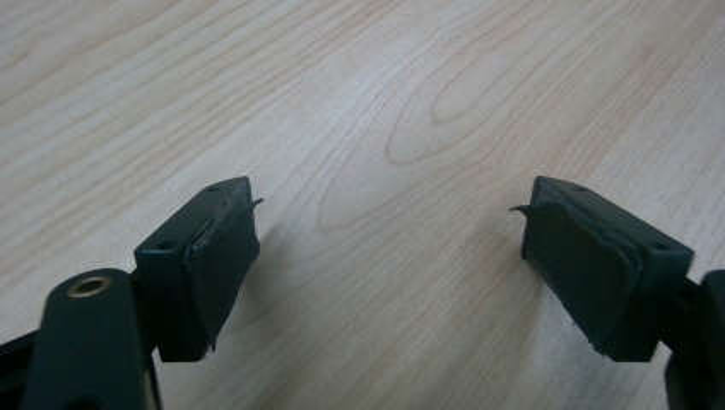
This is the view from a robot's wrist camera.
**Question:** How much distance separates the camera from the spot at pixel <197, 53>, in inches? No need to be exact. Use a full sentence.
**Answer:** The distance from the camera to the spot at pixel <197, 53> comes out to 5 in.

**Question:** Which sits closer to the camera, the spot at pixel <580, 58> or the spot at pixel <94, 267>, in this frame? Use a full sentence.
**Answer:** Between the spot at pixel <94, 267> and the spot at pixel <580, 58>, the nearer to the camera turns out to be the spot at pixel <94, 267>.

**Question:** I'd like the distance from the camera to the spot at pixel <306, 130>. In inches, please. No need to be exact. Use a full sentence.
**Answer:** The camera sees the spot at pixel <306, 130> at a depth of 5 in.

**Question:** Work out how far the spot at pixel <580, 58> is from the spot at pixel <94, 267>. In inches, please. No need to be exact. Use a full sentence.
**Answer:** The distance separating the spot at pixel <580, 58> and the spot at pixel <94, 267> is roughly 7 in.

